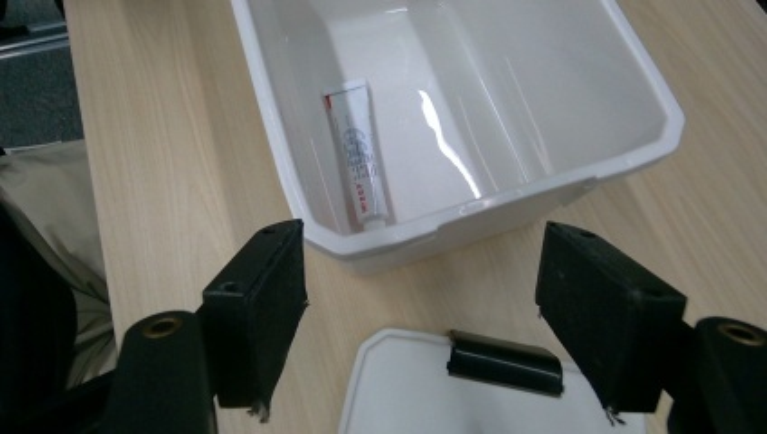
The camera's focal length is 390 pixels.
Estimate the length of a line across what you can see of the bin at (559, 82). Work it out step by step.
Physical size: about 18.4 cm
Opposite edges: (269, 145), (640, 41)
Size in the image = sqrt((640 - 269)^2 + (145 - 41)^2) = 385 px
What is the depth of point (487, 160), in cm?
30.9
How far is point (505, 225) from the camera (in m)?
0.26
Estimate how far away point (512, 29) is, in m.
0.28
